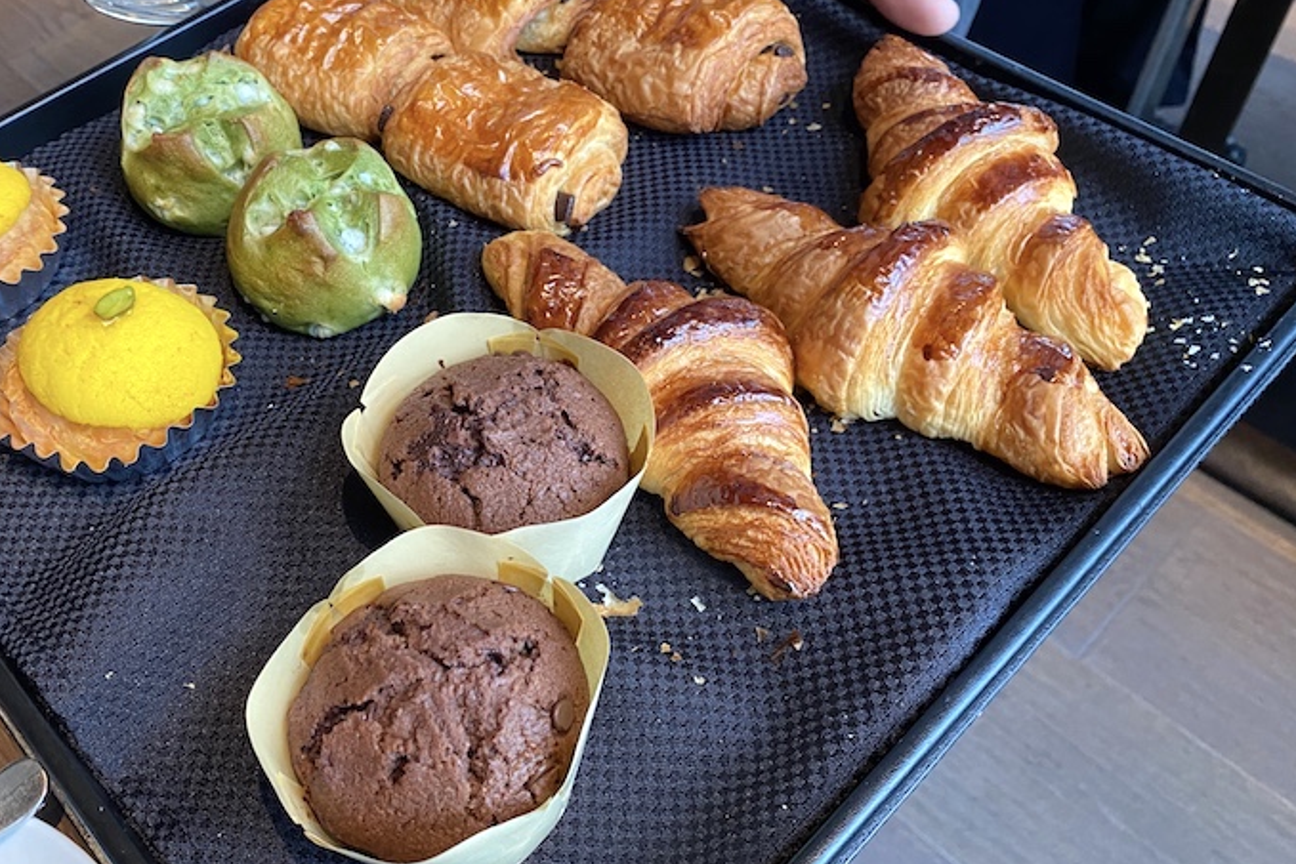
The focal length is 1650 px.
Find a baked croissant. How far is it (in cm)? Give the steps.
Pixel: (917, 338)
Edges: (703, 208), (1134, 468)
Apparent span = √((1134 - 703)² + (468 - 208)²) = 503 px
Real span ≈ 13.4 cm
Depth = focal length · real span / apparent span = 1650 · 13.4 / 503 = 44.0 cm
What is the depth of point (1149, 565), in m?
0.646
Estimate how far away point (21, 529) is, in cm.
43.6
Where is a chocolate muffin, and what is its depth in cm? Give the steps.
Pixel: (436, 716)
Edges: (310, 807), (562, 628)
Apparent span = √((562 - 310)² + (807 - 628)²) = 309 px
Real span ≈ 7.0 cm
Depth = focal length · real span / apparent span = 1650 · 7.0 / 309 = 37.4 cm
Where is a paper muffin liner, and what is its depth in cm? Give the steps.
Pixel: (367, 590)
Edges: (344, 853), (497, 536)
Apparent span = √((497 - 344)² + (853 - 536)²) = 352 px
Real span ≈ 8.3 cm
Depth = focal length · real span / apparent span = 1650 · 8.3 / 352 = 38.9 cm
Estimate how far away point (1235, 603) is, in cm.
63.3
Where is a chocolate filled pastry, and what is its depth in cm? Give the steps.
Pixel: (508, 144)
Edges: (388, 113), (621, 172)
Apparent span = √((621 - 388)² + (172 - 113)²) = 240 px
Real span ≈ 7.3 cm
Depth = focal length · real span / apparent span = 1650 · 7.3 / 240 = 50.2 cm
